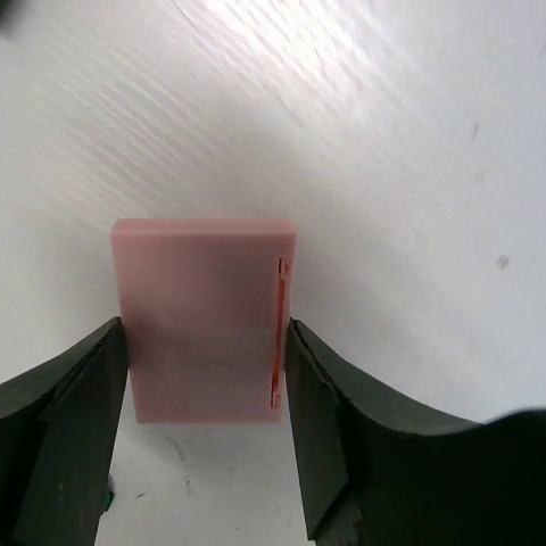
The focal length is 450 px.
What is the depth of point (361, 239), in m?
0.172
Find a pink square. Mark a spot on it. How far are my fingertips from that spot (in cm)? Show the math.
Where the fingertips would meet: at (207, 329), depth ~ 14.9 cm
Pink square: at (201, 283), depth ~ 13.8 cm
Ahead = object depth - fingertip depth = 13.8 - 14.9 = -1.1 cm
Right of the fingertips ~ -0.1 cm
Down from the fingertips ~ -1.5 cm
Distance = sqrt(ahead**2 + right**2 + down**2) = sqrt((-1.1)**2 + (-0.1)**2 + (-1.5)**2) = 1.9 cm
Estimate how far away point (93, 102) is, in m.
0.160
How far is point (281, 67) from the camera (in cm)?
15.2
